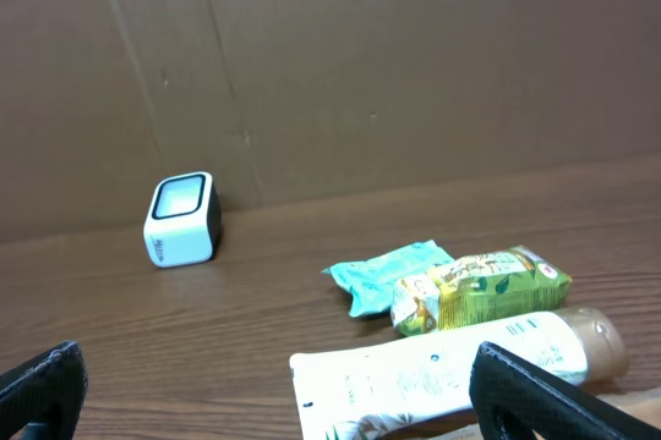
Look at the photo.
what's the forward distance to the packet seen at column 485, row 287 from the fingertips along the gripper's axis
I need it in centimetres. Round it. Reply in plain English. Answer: Depth-wise, along the approach, the packet seen at column 485, row 287 lies in front of the fingers by 18 centimetres.
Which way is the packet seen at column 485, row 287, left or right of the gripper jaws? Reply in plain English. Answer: To line up with the packet seen at column 485, row 287, the gripper must shift right.
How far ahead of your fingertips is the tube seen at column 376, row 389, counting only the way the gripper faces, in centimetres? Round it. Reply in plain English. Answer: To be level with the tube seen at column 376, row 389, the gripper must still advance 12 centimetres.
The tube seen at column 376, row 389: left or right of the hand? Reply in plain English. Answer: Aligning the TCP with the tube seen at column 376, row 389 requires a shift to the right.
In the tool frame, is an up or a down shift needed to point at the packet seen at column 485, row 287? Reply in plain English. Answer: In the tool frame, pointing straight at the packet seen at column 485, row 287 requires the gripper to move down.
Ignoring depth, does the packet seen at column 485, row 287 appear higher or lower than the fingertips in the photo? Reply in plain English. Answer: The packet seen at column 485, row 287 is higher in the photo.
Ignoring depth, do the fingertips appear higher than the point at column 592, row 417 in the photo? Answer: Yes.
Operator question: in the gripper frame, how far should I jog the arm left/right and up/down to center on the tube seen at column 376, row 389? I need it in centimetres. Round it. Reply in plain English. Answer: To center the tube seen at column 376, row 389 on the tool axis, the gripper moves 7 centimetres right and 14 centimetres down.
